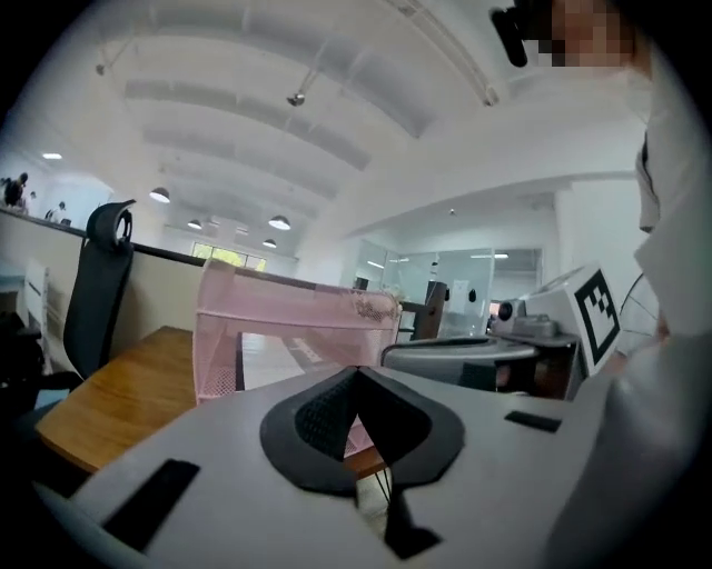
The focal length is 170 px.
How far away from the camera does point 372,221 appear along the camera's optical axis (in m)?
2.619

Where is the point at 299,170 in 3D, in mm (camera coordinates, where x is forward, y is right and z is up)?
(3364, -1334, 2630)

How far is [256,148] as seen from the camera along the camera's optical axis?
2.684 meters

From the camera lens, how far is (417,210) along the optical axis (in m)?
1.913

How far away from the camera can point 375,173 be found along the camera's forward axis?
2.816 metres

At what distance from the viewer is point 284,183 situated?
12.415 ft

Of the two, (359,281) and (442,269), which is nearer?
(359,281)

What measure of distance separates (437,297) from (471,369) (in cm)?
166.0

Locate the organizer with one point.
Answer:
(295, 323)

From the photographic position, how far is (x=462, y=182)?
1.378m

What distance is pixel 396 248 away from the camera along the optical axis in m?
4.381

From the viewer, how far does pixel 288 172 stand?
3429 mm

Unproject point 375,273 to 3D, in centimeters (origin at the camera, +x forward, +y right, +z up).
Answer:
(426.8, 46.4, 24.6)

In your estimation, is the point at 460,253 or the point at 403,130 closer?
the point at 403,130

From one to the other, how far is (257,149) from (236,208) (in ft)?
8.739

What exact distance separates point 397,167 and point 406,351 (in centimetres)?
296.2

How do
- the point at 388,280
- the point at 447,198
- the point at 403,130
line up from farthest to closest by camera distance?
the point at 388,280 > the point at 403,130 > the point at 447,198

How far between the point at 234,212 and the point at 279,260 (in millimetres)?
2346
